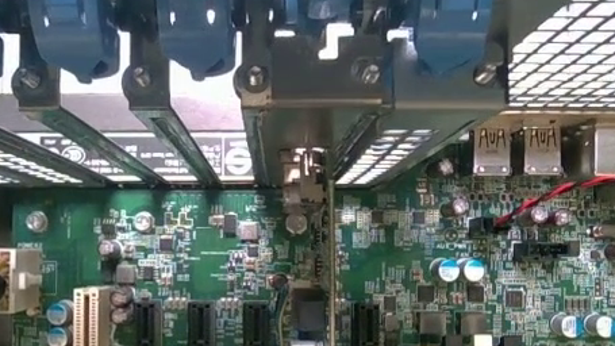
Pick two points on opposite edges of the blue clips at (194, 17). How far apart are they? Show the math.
True size ≈ 1.1 cm
Opposite edges: (158, 20), (229, 16)
Size in pixels = √((229 - 158)² + (20 - 16)²) = 71 px
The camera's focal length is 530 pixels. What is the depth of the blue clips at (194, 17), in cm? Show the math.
Depth = focal length × true size / size in pixels = 530 × 1.1 / 71 = 8.2 cm
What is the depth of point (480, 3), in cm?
7.9
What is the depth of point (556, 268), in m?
0.20
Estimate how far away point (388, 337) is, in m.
0.20
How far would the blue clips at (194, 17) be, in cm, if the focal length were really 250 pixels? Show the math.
Depth = focal length × true size / size in pixels = 250 × 1.1 / 71 = 3.9 cm
